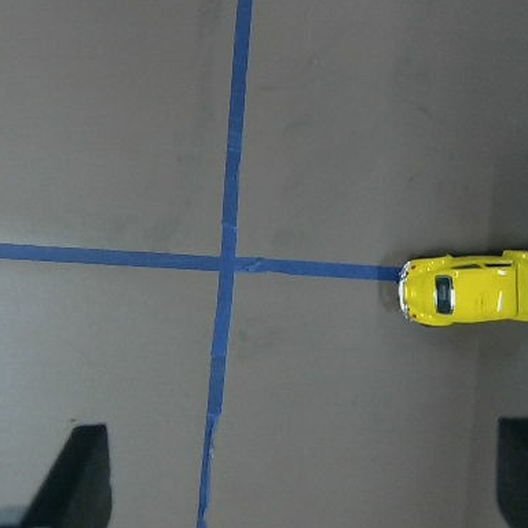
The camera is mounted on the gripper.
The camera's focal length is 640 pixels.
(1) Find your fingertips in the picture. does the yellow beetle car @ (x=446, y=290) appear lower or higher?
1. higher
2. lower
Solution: 1. higher
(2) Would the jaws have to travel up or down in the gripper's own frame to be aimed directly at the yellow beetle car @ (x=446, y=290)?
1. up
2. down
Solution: 2. down
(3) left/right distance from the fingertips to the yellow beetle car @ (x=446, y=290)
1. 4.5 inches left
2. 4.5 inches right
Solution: 2. 4.5 inches right
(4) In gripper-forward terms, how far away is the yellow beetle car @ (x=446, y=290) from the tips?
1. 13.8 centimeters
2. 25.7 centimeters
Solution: 2. 25.7 centimeters
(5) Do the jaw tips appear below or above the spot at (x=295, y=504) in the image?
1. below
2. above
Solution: 2. above
